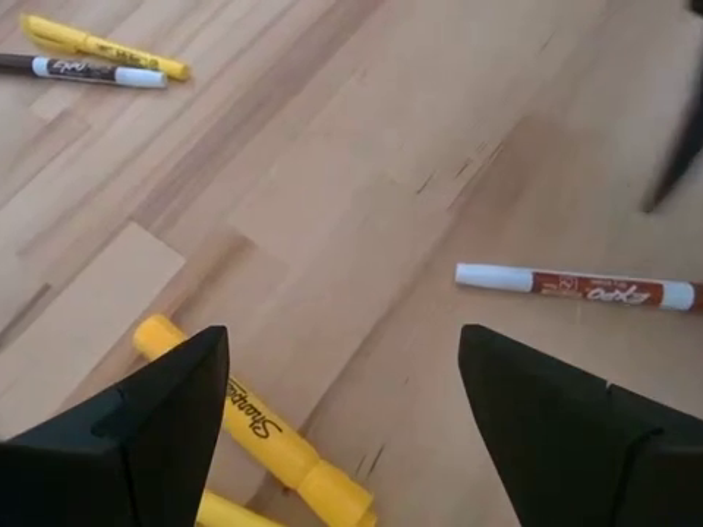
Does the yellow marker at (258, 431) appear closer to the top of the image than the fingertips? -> Nope
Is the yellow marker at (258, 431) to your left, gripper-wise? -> Yep
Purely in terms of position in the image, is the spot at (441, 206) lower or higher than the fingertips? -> Higher
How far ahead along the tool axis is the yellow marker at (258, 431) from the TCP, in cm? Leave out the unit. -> 5.3
